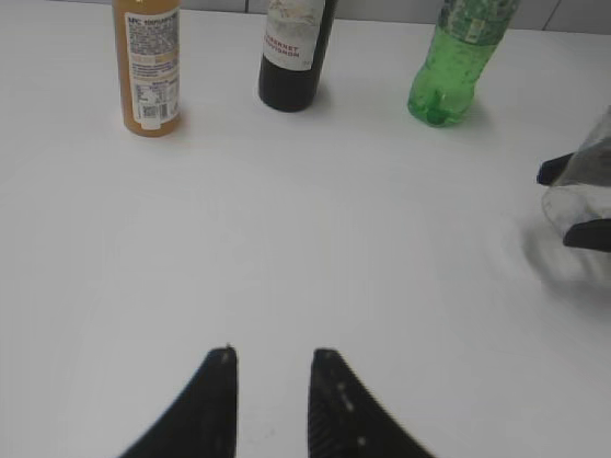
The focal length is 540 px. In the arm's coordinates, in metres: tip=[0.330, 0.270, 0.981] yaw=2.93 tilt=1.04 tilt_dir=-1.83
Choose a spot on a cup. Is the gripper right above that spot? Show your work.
Cup: pixel (580, 186)
Going straight down, the gripper lands: below the picture
Error right in the picture ≈ 0.219 m
Error up in the picture ≈ 0.206 m
Picture right, in the arm's axes = (cos(yaw), sin(yaw)) = (cos(2.93), sin(2.93)) = (-0.978, 0.210)
Picture up, in the arm's axes = (-sin(yaw), cos(yaw)) = (-0.210, -0.978)
Move = error right × picture right + error up × picture up = 0.219 × (-0.978, 0.210) + 0.206 × (-0.210, -0.978) = (-0.257, -0.155) m
Target = tip + move = (0.330, 0.270) + (-0.257, -0.155) = (0.073, 0.115) m
Distance to move = √((-0.257)² + (-0.155)²) = 0.300 m
Lined up (within 0.02 m)? 0.300 ≥ 0.02, so no
